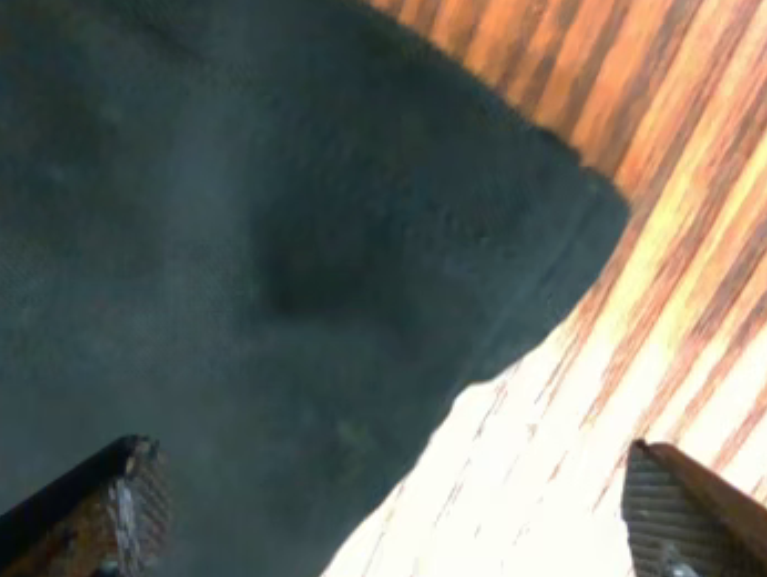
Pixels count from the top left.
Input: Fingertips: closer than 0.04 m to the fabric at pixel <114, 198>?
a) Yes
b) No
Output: b
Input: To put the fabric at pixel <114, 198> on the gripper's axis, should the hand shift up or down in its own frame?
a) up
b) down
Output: a
